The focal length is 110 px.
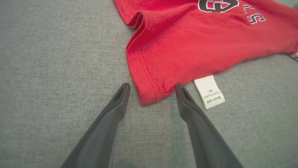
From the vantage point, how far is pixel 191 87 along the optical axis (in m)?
0.119

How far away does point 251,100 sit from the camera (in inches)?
4.96

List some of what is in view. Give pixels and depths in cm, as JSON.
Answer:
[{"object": "white care label", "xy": [209, 92], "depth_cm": 11.8}]

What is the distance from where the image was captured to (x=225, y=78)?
0.130 meters

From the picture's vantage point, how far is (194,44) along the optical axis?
0.472 ft

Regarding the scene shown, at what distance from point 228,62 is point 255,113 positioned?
0.211ft

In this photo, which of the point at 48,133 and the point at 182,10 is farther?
the point at 182,10

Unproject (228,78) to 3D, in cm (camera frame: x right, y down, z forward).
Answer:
(9.4, -0.2, 13.1)

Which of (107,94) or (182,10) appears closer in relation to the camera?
(107,94)

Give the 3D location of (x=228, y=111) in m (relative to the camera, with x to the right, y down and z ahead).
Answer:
(0.083, 0.031, 0.115)

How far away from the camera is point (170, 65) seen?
0.401ft

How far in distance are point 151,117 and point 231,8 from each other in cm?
23.7

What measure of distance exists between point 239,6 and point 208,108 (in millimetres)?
212

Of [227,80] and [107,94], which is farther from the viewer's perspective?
[227,80]

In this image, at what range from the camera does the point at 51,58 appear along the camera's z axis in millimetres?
103

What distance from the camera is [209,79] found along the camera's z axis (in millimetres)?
125

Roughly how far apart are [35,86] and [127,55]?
83 millimetres

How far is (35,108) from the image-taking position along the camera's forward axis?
0.277 feet
